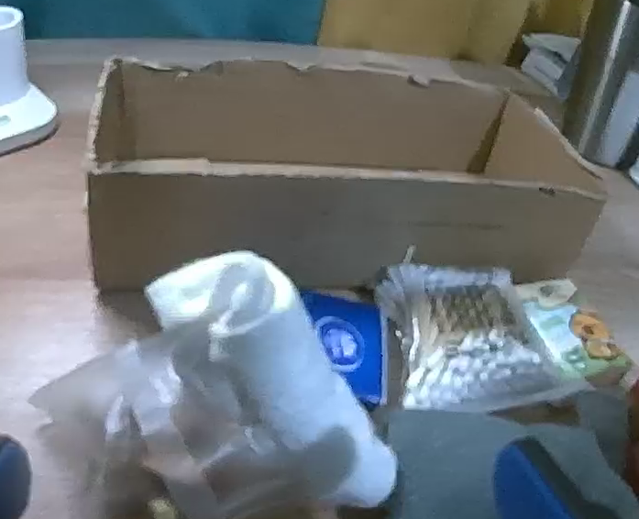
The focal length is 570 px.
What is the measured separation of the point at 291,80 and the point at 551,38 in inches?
16.81

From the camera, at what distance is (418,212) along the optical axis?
24.1 centimetres

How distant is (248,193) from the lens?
0.714ft

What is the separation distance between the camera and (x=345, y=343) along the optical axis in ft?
0.732

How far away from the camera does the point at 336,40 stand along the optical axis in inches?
21.72

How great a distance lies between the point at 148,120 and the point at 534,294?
229 millimetres

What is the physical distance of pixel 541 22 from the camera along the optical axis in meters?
0.640

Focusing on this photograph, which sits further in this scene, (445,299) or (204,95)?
(204,95)

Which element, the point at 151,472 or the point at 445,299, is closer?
the point at 151,472

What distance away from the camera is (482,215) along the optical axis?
0.825 feet

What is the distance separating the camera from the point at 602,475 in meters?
0.174

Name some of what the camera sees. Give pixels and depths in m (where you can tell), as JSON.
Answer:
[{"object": "rolled white cloth", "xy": [287, 362], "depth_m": 0.147}, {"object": "open brown cardboard box", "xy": [335, 187], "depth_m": 0.224}, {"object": "crumpled clear plastic bag", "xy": [159, 425]}]

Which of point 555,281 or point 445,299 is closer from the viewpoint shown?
point 445,299

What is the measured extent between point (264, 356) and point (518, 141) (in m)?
0.268

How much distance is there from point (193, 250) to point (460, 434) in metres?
0.130

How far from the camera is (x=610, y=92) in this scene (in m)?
0.416

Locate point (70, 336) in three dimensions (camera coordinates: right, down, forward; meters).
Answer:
(-0.104, 0.032, 0.218)

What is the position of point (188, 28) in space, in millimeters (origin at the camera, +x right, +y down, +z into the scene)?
(-122, -224, 501)
